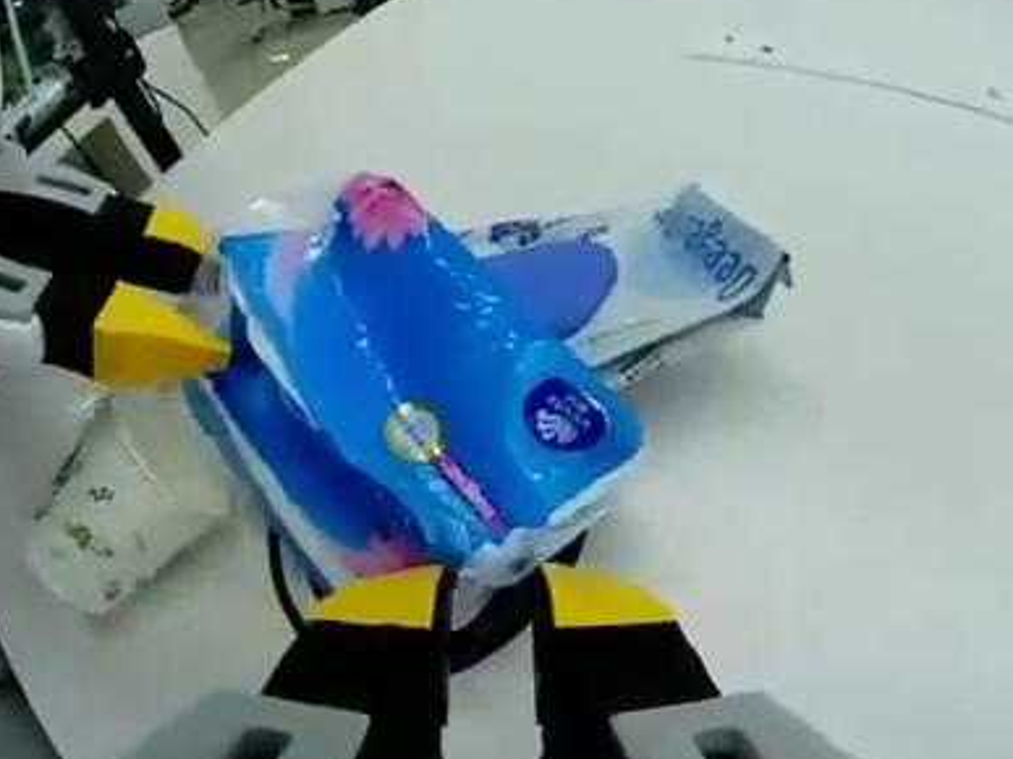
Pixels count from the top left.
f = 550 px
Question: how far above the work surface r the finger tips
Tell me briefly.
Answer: The tool tip's height over the work surface is 1.8 in.

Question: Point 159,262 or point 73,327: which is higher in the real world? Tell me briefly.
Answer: Of point 159,262 and point 73,327, point 73,327 is higher.

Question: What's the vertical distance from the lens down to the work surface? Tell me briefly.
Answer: The lens's height over the work surface is 7.0 in.

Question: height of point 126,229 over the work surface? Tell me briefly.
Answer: Measured up from the work surface, point 126,229 is at 4.2 in.

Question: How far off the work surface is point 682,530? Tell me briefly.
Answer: Measured up from the work surface, point 682,530 is at 0.0 in.

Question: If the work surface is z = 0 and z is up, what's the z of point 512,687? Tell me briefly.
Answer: Relative to the work surface, the height of point 512,687 is 0.0 in.

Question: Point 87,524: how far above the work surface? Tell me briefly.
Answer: Measured up from the work surface, point 87,524 is at 2.1 in.

